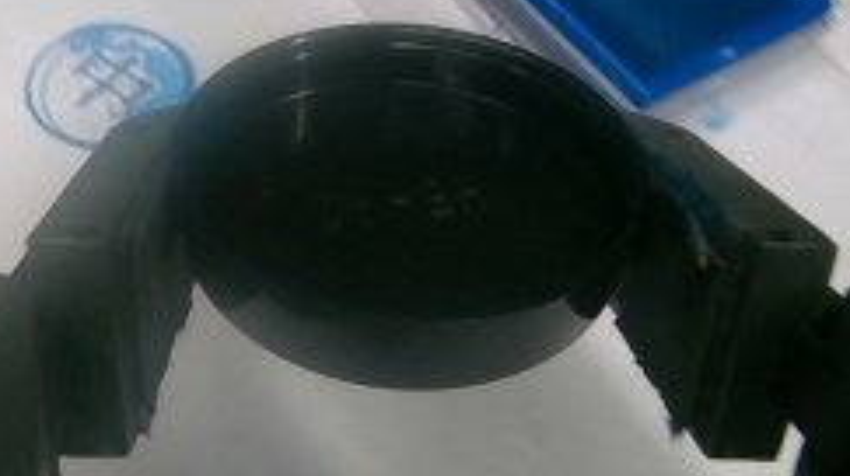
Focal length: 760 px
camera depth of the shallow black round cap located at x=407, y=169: 10cm
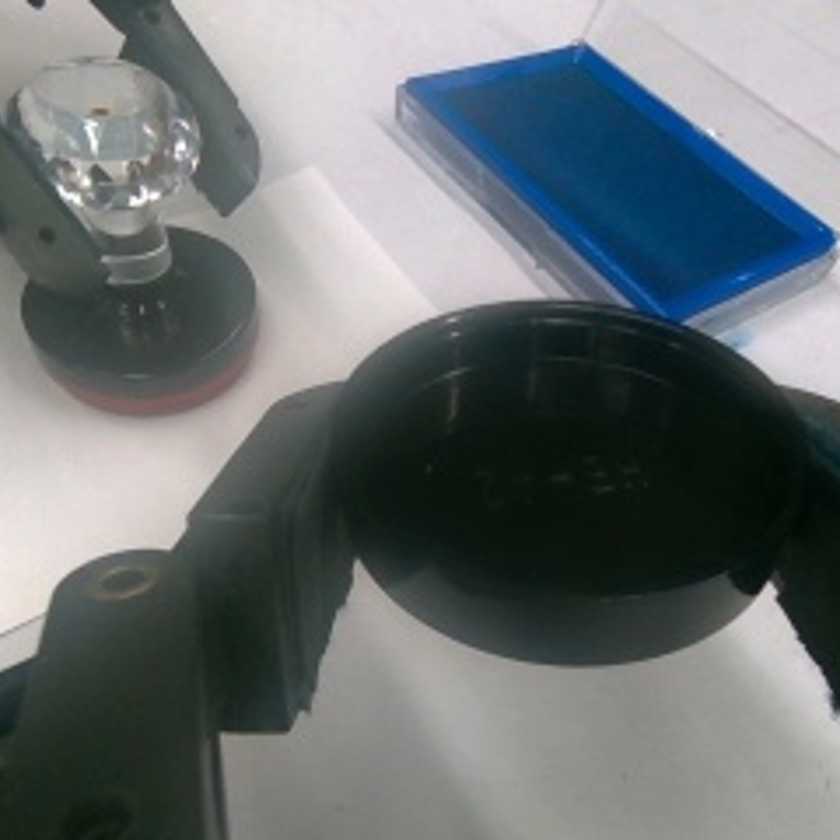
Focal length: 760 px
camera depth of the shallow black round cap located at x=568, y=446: 12cm
